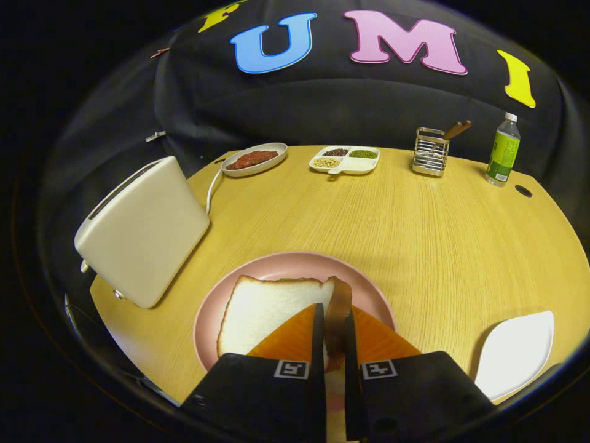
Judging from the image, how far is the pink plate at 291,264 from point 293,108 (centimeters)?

59.1 cm

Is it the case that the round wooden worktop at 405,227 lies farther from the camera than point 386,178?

No

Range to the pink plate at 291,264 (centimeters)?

23.4 cm

